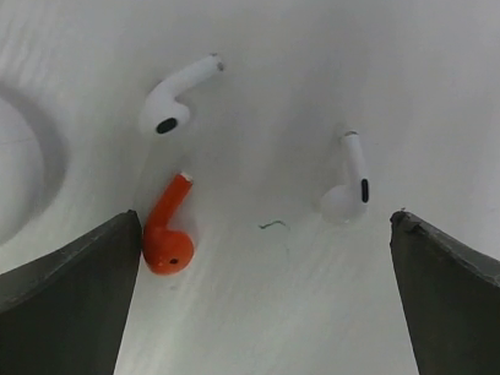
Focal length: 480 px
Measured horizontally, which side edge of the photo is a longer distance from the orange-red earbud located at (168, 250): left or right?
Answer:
right
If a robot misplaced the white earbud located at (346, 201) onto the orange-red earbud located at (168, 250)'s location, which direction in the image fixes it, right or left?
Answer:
right
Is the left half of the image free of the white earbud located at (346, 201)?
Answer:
yes
